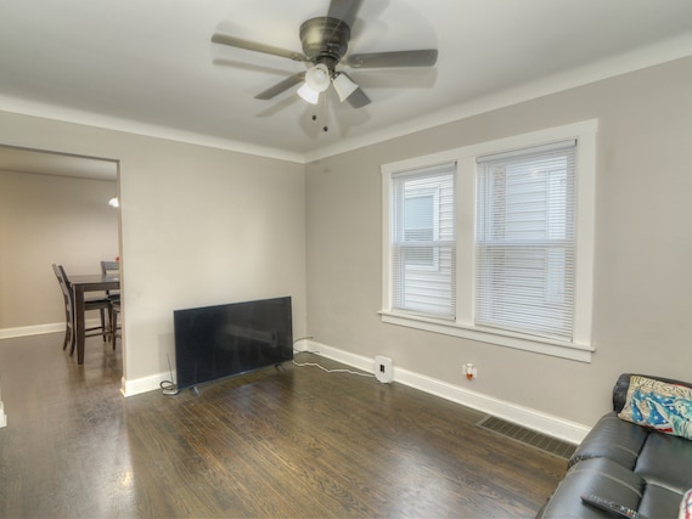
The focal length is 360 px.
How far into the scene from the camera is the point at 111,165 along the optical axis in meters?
4.94

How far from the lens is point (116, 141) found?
3.13 m

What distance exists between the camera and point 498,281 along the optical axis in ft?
9.42

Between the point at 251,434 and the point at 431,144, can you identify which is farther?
the point at 431,144

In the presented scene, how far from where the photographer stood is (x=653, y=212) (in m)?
2.15

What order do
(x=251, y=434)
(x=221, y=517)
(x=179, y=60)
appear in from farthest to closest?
1. (x=251, y=434)
2. (x=179, y=60)
3. (x=221, y=517)

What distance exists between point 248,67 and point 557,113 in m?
2.07

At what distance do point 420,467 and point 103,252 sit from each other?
6.12 metres

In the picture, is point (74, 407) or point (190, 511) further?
point (74, 407)

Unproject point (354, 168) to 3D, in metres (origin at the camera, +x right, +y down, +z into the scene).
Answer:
(0.09, -0.98, 3.88)

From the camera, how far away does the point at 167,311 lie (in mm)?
3460

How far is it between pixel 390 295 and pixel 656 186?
2154mm

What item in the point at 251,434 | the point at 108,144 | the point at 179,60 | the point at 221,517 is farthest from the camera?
the point at 108,144

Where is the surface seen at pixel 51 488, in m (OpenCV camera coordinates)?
(-1.64, 1.27, 1.99)

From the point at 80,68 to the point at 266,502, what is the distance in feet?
9.19

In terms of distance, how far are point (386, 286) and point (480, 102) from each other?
70.9 inches

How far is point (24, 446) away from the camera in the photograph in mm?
2382

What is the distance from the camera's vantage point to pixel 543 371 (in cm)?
261

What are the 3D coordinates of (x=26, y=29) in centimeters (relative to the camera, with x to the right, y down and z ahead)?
(-167, -120, 185)

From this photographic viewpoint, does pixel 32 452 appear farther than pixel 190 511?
Yes

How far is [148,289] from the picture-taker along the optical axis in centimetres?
334

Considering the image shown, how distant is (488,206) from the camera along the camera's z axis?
9.48 ft

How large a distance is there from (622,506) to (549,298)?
4.99 ft
